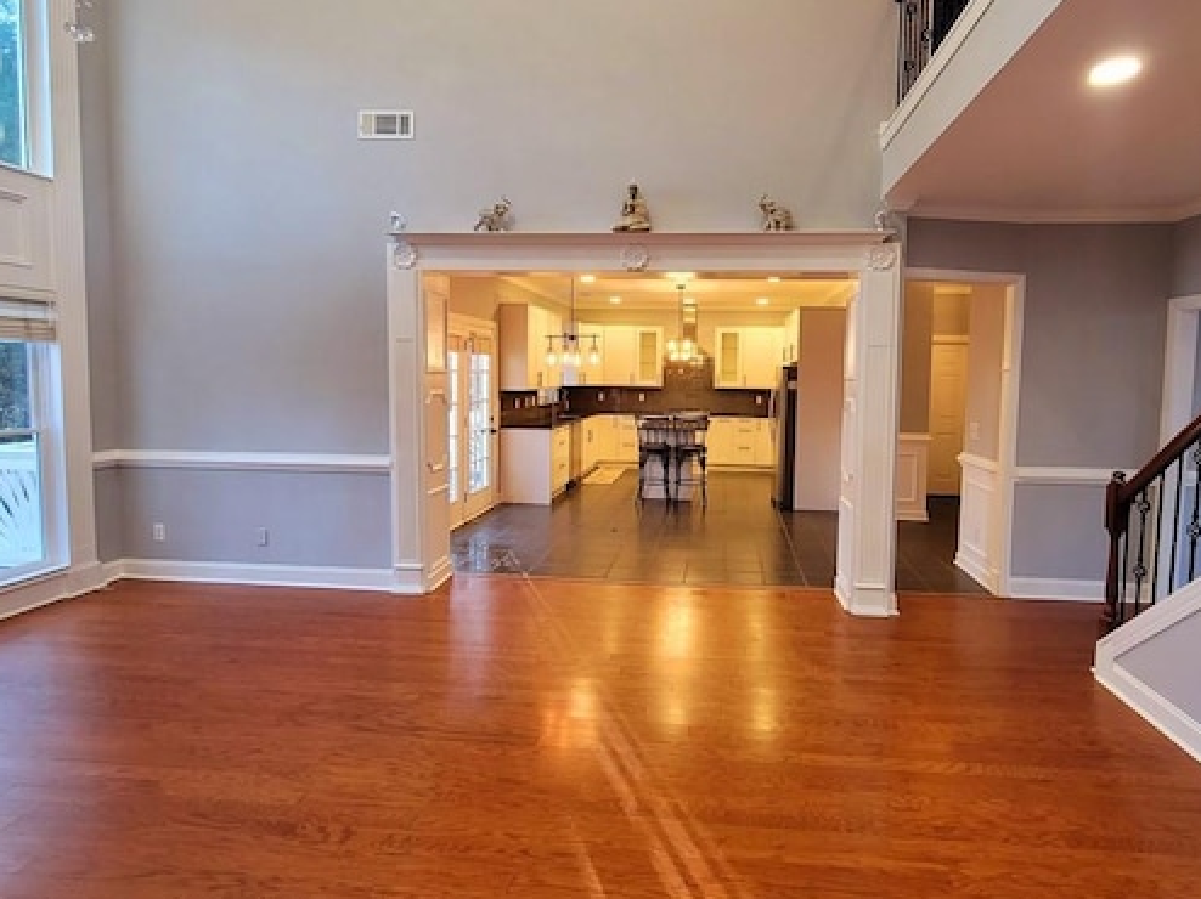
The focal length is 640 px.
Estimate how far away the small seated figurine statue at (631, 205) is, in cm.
415.2
